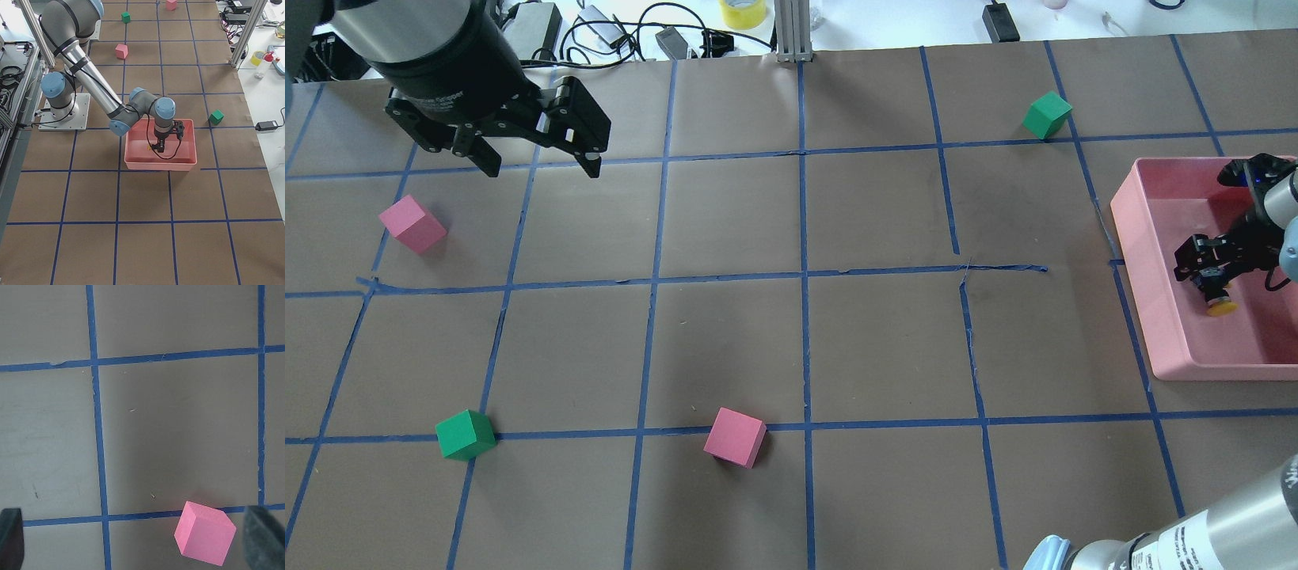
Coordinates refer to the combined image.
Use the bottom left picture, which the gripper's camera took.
- How far do the arm's fingertips sit from the pink cube at (205, 531) (inches)? Return JSON.
- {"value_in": 14.7}
